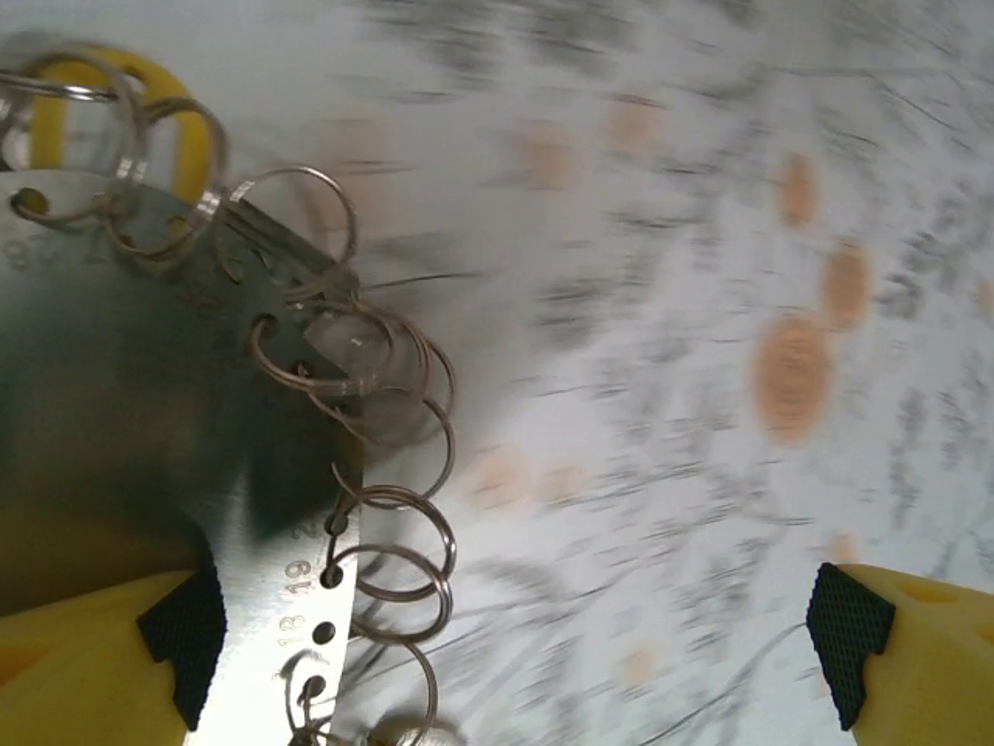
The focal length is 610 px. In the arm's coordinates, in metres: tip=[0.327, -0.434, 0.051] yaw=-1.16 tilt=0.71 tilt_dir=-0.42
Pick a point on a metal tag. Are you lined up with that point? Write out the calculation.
Metal tag: pixel (157, 390)
Spot straight below the gripper: (428, 548)
Error right in the picture ≈ -0.048 m
Error up in the picture ≈ 0.033 m
Picture right, in the arm's axes = (cos(yaw), sin(yaw)) = (cos(-1.16), sin(-1.16)) = (0.399, -0.917)
Picture up, in the arm's axes = (-sin(yaw), cos(yaw)) = (0.917, 0.399)
Move = error right × picture right + error up × picture up = -0.048 × (0.399, -0.917) + 0.033 × (0.917, 0.399) = (0.011, 0.057) m
Goal = tip + move = (0.327, -0.434) + (0.011, 0.057) = (0.338, -0.377) m
Distance to move = √(0.011² + 0.057²) = 0.058 m
Lined up (within 0.02 m)? 0.058 ≥ 0.02, so no
